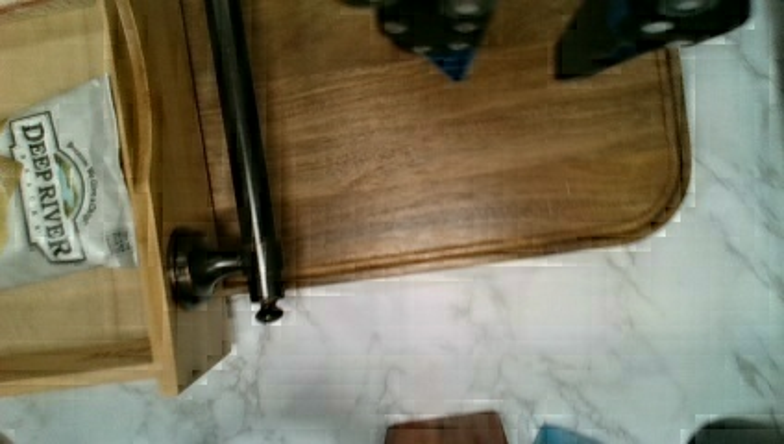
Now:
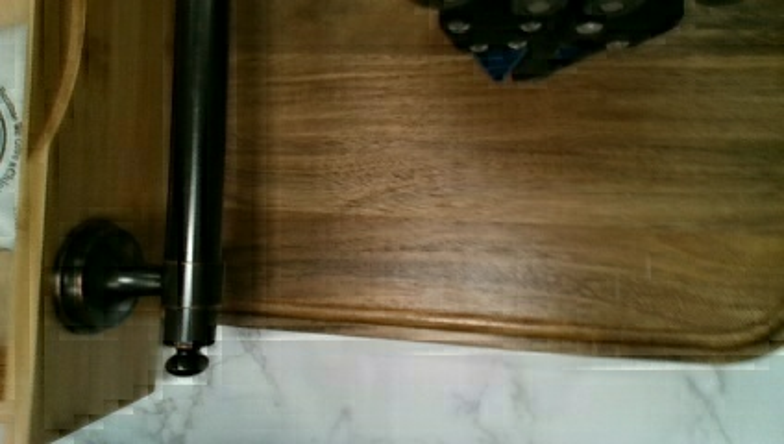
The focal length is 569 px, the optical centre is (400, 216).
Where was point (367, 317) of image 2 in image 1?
[379, 263]
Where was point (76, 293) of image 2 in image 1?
[185, 279]
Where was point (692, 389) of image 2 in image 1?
[612, 266]
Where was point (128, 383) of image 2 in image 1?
[217, 344]
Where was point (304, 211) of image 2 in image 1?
[317, 195]
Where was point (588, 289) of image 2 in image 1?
[531, 211]
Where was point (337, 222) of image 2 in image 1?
[345, 199]
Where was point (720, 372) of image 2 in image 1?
[629, 251]
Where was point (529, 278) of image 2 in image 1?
[489, 212]
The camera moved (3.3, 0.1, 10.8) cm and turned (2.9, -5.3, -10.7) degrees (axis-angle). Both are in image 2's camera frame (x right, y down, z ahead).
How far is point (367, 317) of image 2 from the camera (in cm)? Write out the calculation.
In image 1: (379, 263)
Lens distortion: small
With the camera's turn undone = (379, 263) rotated by (-2.9, 5.3, 10.7) degrees = (420, 292)
Disparity in x = 420 - 367 = 53 px
Pixels from centre = 420 - 400 = 20 px
Depth = (focal length * move right - pixels from centre * move ahead) / disparity = (569 * 3.3 - 20 * 10.8) / 53 = (1877.7 - 216) / 53 = 1661.7 / 53 = 31.4 cm
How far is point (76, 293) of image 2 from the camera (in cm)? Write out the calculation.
In image 1: (185, 279)
Lens distortion: small
With the camera's turn undone = (185, 279) rotated by (-2.9, 5.3, 10.7) degrees = (232, 271)
Disparity in x = 232 - 76 = 156 px
Pixels from centre = 232 - 400 = -168 px
Depth = (focal length * move right - pixels from centre * move ahead) / disparity = (569 * 3.3 - (-168) * 10.8) / 156 = (1877.7 - (-1814.4)) / 156 = 3692.1 / 156 = 23.7 cm
